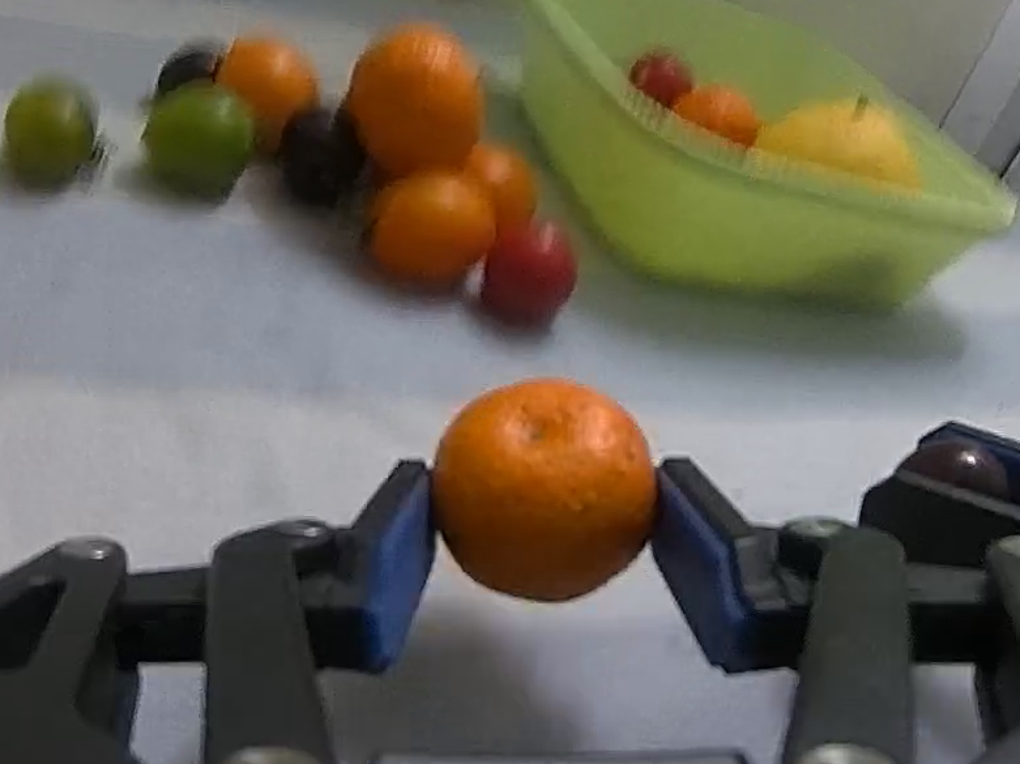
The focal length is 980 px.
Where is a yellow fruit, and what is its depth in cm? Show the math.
Pixel: (849, 135)
Edges: (782, 116), (913, 152)
Span in pixels = √((913 - 782)² + (152 - 116)²) = 136 px
Physical span ≈ 4.9 cm
Distance from the camera = focal length · physical span / span in pixels = 980 · 4.9 / 136 = 35.3 cm
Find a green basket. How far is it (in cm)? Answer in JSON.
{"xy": [698, 212], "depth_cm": 28.6}
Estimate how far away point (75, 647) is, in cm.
7.3
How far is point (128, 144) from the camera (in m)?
0.26
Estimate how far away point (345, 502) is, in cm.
18.9
